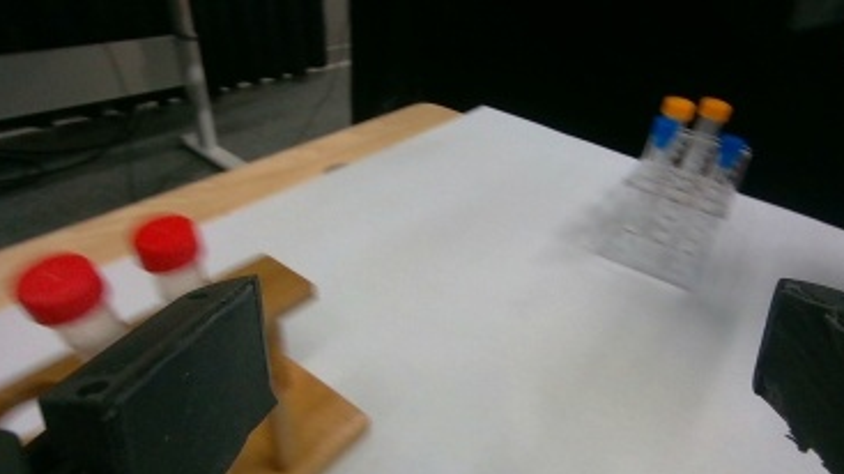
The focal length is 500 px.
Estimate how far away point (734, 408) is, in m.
0.31
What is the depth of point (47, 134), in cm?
174.1
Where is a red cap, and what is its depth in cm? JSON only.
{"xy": [60, 284], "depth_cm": 14.2}
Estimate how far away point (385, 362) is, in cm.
30.7
